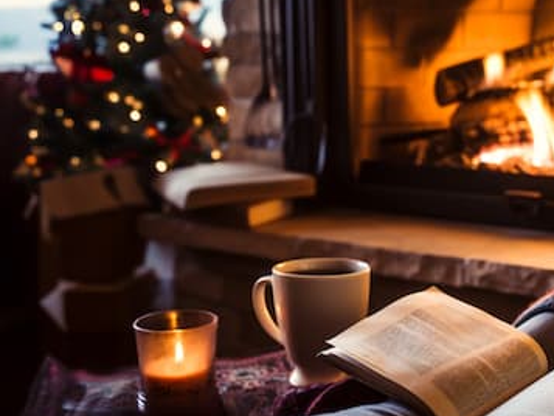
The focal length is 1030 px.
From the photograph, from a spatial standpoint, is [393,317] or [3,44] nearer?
[393,317]

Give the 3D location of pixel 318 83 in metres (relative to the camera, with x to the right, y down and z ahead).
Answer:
(0.08, -0.25, 2.03)

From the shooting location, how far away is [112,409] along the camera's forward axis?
1.01m

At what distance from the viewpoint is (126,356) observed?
2.16m

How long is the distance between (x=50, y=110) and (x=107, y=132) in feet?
0.46

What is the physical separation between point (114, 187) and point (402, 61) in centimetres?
71

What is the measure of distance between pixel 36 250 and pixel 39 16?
0.57 metres

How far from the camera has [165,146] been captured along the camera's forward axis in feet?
7.80

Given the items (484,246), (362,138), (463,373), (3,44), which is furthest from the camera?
(3,44)

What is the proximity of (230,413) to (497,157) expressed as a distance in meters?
1.08

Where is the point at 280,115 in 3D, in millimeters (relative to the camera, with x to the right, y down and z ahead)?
(7, -195, 2160)

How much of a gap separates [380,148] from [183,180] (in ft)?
1.32

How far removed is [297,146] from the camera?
208 cm

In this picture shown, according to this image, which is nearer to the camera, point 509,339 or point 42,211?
point 509,339

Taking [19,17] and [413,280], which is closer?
[413,280]

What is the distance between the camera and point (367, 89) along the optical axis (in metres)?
2.04

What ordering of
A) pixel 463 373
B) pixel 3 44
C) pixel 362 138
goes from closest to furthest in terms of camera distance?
pixel 463 373
pixel 362 138
pixel 3 44

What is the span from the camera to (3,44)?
2455 mm

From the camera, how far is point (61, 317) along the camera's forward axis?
2372 millimetres

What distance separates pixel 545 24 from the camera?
1.86 m

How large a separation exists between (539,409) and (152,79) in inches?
65.4

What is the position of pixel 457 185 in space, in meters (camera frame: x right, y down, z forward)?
(0.34, -0.04, 1.92)

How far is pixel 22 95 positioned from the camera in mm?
2366
